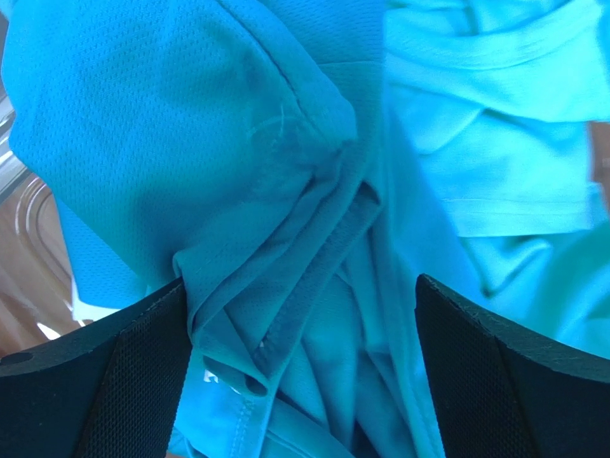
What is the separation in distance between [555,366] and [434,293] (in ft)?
0.192

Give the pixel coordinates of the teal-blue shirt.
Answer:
(231, 124)

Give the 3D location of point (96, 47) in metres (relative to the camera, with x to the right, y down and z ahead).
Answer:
(-0.058, -0.050, 0.114)

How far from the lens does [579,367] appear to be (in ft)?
0.232

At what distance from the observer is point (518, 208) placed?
0.223 metres

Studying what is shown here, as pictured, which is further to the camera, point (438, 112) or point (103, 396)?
point (438, 112)

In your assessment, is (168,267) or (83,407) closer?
(83,407)

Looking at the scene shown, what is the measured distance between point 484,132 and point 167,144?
0.561ft

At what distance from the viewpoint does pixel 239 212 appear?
0.448ft

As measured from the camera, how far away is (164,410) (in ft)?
0.381

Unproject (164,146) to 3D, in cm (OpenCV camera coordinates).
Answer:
(-4.2, -2.5, 12.4)

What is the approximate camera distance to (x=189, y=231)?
0.451 ft

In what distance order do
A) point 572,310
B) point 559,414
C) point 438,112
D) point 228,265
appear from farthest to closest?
point 572,310, point 438,112, point 228,265, point 559,414

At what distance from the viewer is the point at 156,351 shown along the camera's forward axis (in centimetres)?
10.9

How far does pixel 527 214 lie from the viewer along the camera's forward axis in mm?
223

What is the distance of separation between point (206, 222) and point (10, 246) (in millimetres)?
142

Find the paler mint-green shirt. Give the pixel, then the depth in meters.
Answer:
(508,163), 0.222 meters

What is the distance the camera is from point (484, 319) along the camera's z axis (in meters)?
0.101

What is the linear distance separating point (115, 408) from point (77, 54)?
0.093 m
